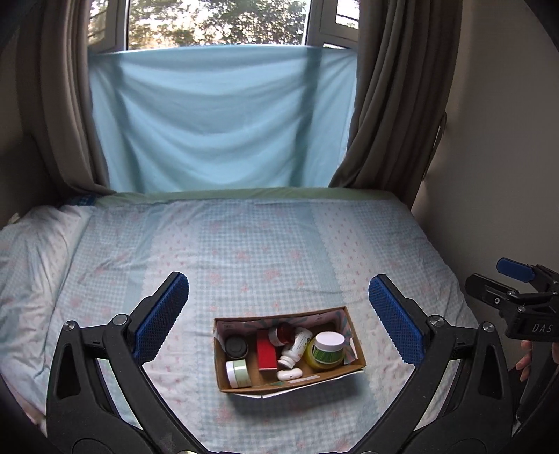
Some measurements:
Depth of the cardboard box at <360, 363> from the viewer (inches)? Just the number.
14.7
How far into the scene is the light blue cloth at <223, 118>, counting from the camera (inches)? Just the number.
35.3
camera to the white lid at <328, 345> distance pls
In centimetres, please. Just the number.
39.8
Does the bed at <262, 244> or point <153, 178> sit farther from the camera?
point <153, 178>
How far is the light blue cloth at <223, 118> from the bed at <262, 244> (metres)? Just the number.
0.606
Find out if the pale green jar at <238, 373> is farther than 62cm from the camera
no
